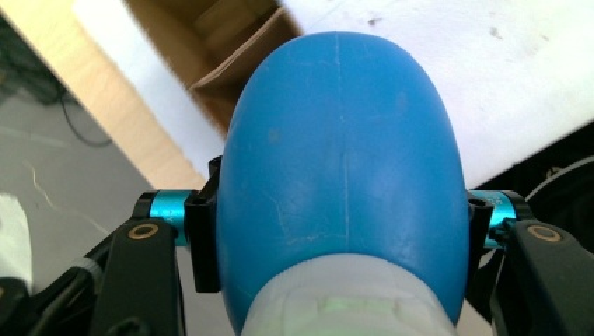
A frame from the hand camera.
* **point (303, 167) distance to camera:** 6.7 centimetres
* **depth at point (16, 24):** 41.5 centimetres
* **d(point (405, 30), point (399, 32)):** 0.7 centimetres
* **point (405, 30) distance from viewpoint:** 36.8 centimetres
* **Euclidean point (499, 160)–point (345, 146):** 41.7 centimetres
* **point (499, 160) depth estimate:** 39.8 centimetres
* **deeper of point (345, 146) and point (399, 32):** Point (399, 32)
